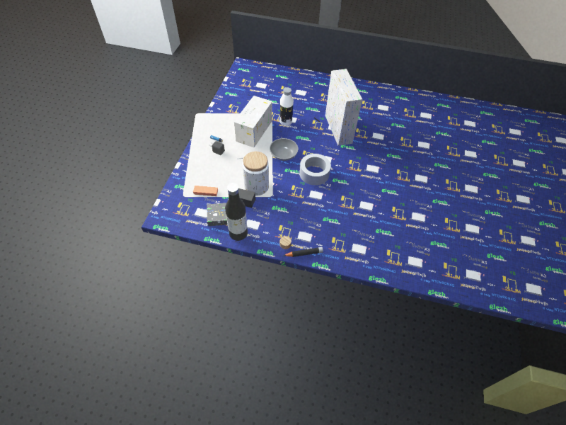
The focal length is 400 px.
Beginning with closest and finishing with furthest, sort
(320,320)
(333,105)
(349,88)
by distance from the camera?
(349,88) < (333,105) < (320,320)

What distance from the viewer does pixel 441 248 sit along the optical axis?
127.8 cm

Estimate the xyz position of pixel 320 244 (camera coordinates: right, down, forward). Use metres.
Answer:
(0.120, 0.100, 1.277)

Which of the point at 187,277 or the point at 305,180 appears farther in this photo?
the point at 187,277

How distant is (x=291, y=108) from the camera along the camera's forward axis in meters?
1.537

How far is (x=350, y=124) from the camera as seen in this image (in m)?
1.456

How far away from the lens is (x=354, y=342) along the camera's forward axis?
182.1cm

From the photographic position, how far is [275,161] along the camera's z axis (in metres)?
1.479

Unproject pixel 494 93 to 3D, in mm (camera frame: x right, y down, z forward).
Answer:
(880, -494, 1675)

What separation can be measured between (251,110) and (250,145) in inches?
5.00

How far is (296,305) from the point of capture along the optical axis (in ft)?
6.290

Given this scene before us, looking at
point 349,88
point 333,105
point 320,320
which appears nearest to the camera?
point 349,88

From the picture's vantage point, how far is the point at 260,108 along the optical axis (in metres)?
1.499

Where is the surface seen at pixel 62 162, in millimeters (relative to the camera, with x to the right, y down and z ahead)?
(-1323, -299, 2412)

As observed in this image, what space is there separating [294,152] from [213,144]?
0.985ft

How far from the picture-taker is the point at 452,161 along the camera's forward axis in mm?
1499

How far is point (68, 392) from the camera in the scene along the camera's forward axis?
1.671 meters

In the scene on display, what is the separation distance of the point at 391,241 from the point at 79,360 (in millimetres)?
1425

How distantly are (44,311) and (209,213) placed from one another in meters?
1.135

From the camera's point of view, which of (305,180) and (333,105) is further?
(333,105)

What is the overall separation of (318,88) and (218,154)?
0.559 m

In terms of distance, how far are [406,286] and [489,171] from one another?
60.3 cm

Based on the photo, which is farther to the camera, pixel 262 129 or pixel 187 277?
pixel 187 277
